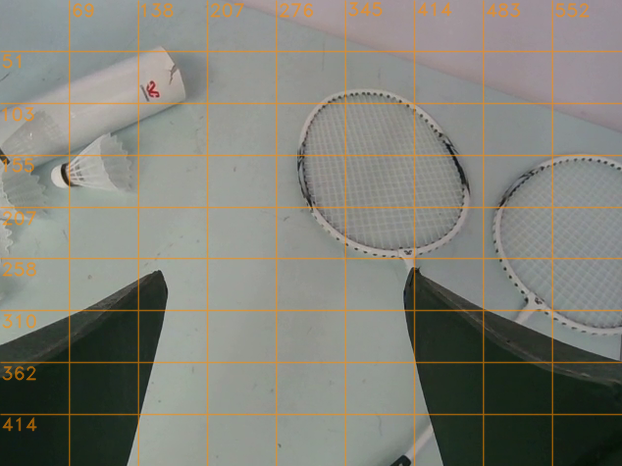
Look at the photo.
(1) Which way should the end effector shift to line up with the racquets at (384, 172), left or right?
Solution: I'd say right.
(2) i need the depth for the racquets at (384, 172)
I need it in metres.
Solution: 0.502 meters, roughly.
